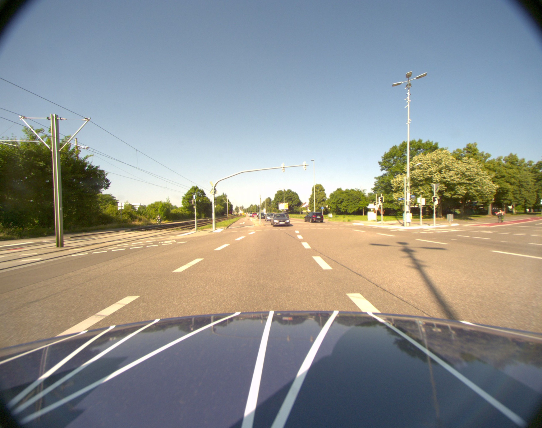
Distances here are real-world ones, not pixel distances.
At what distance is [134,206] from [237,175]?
97.7 feet

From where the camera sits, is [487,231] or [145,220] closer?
[487,231]

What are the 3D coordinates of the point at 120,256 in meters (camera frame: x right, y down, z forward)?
(-6.60, 1.74, 8.26)

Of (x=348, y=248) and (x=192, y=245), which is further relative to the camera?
(x=192, y=245)

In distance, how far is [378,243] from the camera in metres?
9.52

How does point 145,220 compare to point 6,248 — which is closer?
point 6,248

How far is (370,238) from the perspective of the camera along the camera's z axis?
1140 centimetres

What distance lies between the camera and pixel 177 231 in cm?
2071

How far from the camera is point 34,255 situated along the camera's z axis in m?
9.19

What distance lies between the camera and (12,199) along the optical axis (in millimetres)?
16664

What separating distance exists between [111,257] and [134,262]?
196cm

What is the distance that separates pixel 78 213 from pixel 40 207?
4391 millimetres

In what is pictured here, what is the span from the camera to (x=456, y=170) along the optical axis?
28.4 m

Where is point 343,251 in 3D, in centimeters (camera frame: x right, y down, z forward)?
(290, 146, 774)

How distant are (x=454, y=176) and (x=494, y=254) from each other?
1102 inches

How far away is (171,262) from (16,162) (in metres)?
21.1

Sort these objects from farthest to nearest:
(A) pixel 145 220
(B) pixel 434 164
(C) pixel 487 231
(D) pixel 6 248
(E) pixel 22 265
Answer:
(A) pixel 145 220
(B) pixel 434 164
(C) pixel 487 231
(D) pixel 6 248
(E) pixel 22 265

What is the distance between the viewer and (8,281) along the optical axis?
5413mm

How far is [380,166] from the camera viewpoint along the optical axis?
186ft

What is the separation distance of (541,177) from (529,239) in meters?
58.2

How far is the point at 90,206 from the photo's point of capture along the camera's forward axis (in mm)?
25037

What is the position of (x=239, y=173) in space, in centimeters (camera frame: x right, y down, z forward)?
(-317, -415, 1848)

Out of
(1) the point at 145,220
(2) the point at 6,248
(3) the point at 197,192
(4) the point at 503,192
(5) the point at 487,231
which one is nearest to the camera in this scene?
(2) the point at 6,248
